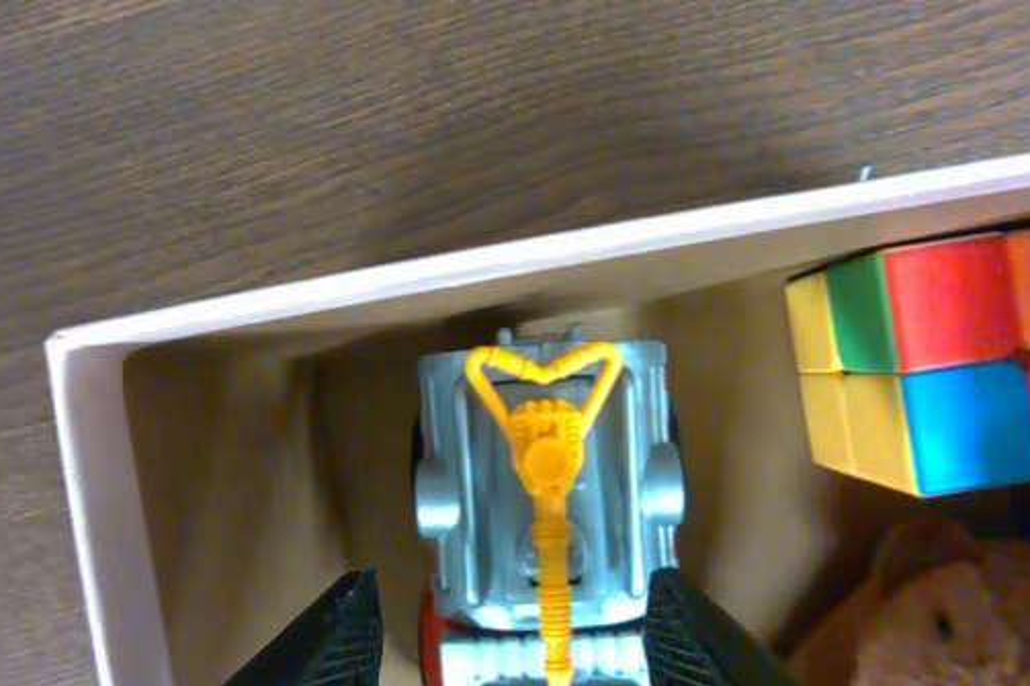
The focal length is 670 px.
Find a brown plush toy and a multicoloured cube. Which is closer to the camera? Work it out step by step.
Brown plush toy: at (992, 641), depth: about 10.1 cm
Multicoloured cube: at (977, 371), depth: about 12.7 cm
Compare the depths: 10.1 < 12.7
Closer: brown plush toy
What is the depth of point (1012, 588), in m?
0.111
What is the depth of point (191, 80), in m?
0.186
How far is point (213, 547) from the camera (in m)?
0.113
